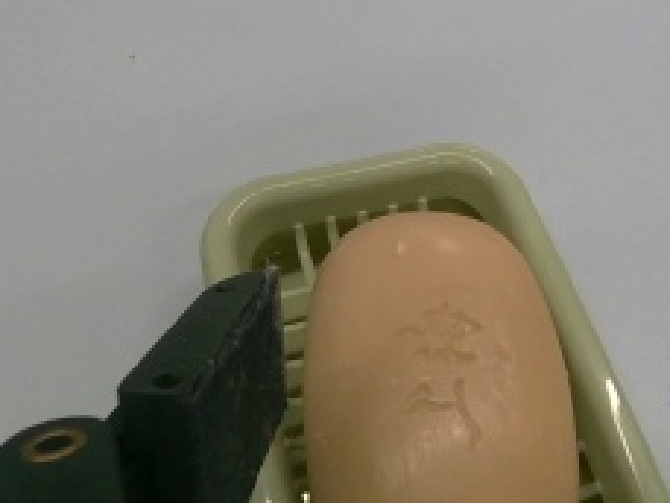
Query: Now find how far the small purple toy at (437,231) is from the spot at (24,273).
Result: Can't see any small purple toy.
Query: Give a pixel on the pale green soap dish, and its distance along the optical axis in cm.
Result: (232,217), 16.3 cm
Query: please estimate depth for the spot at (329,381)
Result: Approximately 12.9 cm.
Query: Tell me the distance from the viewpoint to the spot at (557,112).
Result: Approximately 22.0 cm.
